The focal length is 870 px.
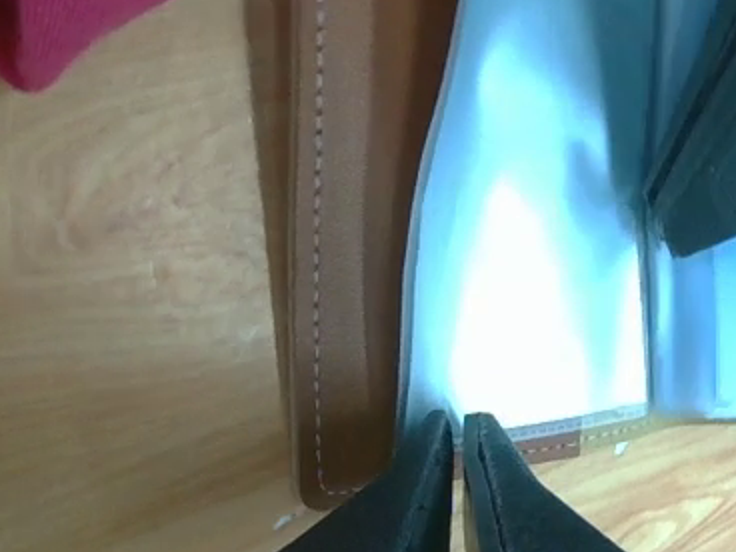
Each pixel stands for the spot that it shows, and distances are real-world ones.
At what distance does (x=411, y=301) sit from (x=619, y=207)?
0.048 meters

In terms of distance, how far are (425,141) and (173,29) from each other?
0.044m

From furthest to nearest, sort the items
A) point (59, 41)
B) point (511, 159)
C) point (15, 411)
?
point (511, 159), point (15, 411), point (59, 41)

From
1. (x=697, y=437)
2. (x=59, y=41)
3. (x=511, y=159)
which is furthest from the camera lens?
(x=697, y=437)

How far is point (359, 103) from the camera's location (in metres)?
0.143

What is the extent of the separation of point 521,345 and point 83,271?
7.6 cm

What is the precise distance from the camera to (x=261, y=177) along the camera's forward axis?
0.137 metres

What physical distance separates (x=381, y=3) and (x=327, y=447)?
0.073m

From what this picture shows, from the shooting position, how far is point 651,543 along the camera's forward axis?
7.17 inches

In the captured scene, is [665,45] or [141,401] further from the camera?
[665,45]

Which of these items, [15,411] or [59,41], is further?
[15,411]

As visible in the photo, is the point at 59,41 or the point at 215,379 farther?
the point at 215,379

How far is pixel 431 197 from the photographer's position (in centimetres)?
14.8

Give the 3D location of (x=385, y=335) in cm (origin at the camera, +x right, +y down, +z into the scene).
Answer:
(0.3, 1.0, 14.7)

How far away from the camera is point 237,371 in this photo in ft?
0.450

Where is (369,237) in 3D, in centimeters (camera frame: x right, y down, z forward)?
(0.1, -0.6, 14.5)

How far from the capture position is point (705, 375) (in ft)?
0.541

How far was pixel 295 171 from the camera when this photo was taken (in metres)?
0.139

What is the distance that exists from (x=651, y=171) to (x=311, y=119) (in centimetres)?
6.8

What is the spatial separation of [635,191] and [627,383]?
38 millimetres

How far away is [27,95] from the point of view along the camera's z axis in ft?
0.399

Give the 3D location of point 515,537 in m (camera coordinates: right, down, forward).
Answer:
(0.016, 0.028, 0.089)

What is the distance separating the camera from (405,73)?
146 mm
